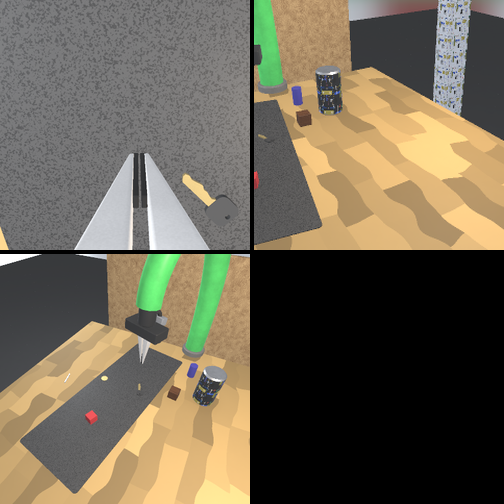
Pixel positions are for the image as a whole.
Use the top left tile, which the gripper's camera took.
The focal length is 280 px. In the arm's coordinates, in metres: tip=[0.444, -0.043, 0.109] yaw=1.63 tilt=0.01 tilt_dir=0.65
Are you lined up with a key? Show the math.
Key: pixel (213, 204)
Going straight down, the gripper lands at: (138, 125)
Error right in the picture ≈ 0.054 m
Error up in the picture ≈ -0.061 m
Picture right, in the arm's axes = (cos(yaw), sin(yaw)) = (cos(1.63), sin(1.63)) = (-0.059, 0.998)
Picture up, in the arm's axes = (-sin(yaw), cos(yaw)) = (-0.998, -0.059)
Move = error right × picture right + error up × picture up = 0.054 × (-0.059, 0.998) + (-0.061) × (-0.998, -0.059) = (0.058, 0.057) m
Target = tip + move = (0.444, -0.043) + (0.058, 0.057) = (0.502, 0.014) m
Length of the move = √(0.058² + 0.057²) = 0.081 m
Lined up (within 0.02 m)? 0.081 ≥ 0.02, so no
